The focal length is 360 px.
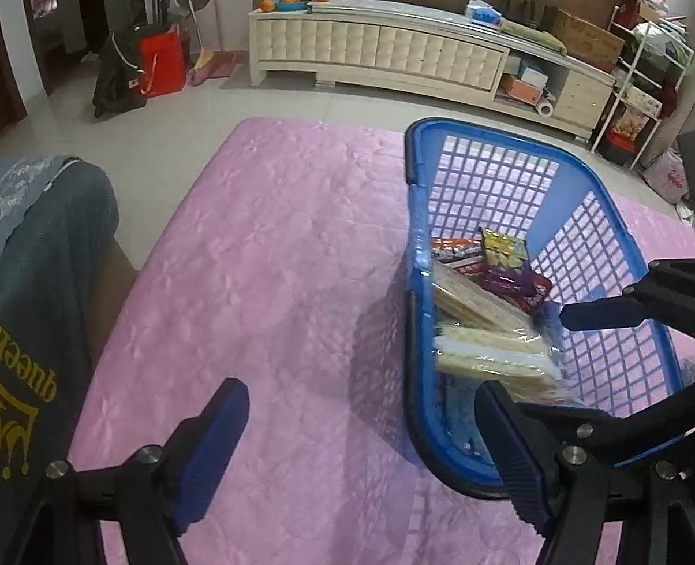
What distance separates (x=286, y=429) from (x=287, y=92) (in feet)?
4.92

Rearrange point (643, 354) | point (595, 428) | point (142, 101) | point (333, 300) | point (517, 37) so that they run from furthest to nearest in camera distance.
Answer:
point (142, 101) → point (517, 37) → point (333, 300) → point (643, 354) → point (595, 428)

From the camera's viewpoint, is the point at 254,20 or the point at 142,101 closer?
the point at 254,20

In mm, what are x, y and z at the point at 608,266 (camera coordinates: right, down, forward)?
(196, -13, 214)

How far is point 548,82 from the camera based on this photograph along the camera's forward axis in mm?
1257

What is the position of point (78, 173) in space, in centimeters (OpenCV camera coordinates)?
(-44.0, -17.7, 43.4)

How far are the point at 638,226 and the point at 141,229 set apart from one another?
1.17 meters

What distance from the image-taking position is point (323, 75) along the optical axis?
4.454ft

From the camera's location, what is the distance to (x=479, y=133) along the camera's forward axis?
0.25 m

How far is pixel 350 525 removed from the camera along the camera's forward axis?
0.20m

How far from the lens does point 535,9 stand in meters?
1.13

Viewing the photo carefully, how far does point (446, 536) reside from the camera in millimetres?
189

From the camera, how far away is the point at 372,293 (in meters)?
0.30

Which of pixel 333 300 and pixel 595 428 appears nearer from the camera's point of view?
pixel 595 428

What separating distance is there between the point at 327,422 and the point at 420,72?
4.867 ft

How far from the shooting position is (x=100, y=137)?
1198 millimetres

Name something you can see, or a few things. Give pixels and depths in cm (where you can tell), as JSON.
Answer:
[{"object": "blue plastic basket", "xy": [415, 246], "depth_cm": 17.2}, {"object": "clear cracker pack", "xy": [493, 356]}, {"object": "white sideboard", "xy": [383, 50], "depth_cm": 123.3}, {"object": "pink tablecloth", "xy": [268, 246], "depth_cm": 32.5}]

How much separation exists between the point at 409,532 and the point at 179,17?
1.99 m
